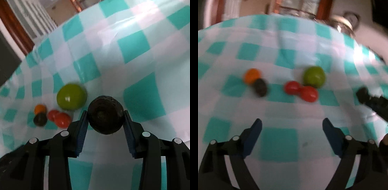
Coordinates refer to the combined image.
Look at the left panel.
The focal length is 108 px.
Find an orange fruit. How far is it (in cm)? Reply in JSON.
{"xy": [40, 108], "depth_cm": 26.6}
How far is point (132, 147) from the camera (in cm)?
7.0
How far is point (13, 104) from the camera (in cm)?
30.5
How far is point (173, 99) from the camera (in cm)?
9.5
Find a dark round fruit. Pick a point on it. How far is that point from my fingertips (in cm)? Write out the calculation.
Where the fingertips would meet: at (105, 116), depth ≈ 12.9 cm
Dark round fruit: at (105, 114), depth ≈ 10.3 cm
Ahead = object depth - fingertip depth = 10.3 - 12.9 = -2.6 cm
Right of the fingertips ≈ 0.0 cm
Down from the fingertips ≈ -1.0 cm
Total distance = √(ahead² + right² + down²) = √((-2.6)² + 0.0² + (-1.0)²) = 2.8 cm
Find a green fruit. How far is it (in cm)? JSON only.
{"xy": [71, 99], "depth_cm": 19.9}
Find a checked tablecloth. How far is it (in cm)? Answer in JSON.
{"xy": [183, 76], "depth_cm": 8.7}
